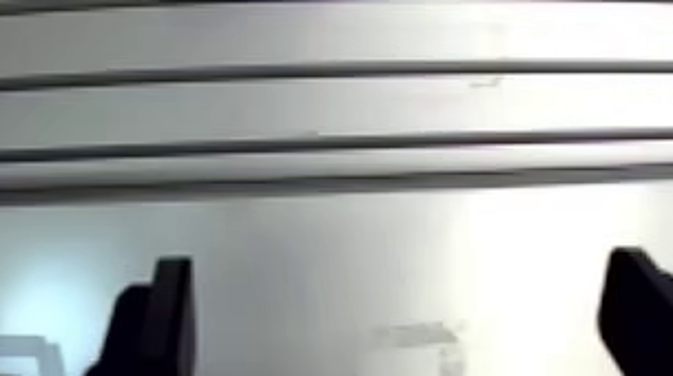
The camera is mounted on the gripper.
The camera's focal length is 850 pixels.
The distance from the camera to the spot at (189, 228) is 55.5 centimetres.
The spot at (244, 136) is at a depth of 54.4 centimetres.
A straight line from the spot at (18, 257) to the spot at (401, 244) would be 26.1 centimetres long.
The depth of the spot at (18, 257) is 54.8 centimetres.
The spot at (315, 273) sits 58.2 centimetres from the camera.
The distance separating the spot at (189, 228) and the spot at (80, 255) is roughly 7.7 centimetres.
The photo places the spot at (80, 255) at a depth of 55.4 centimetres.
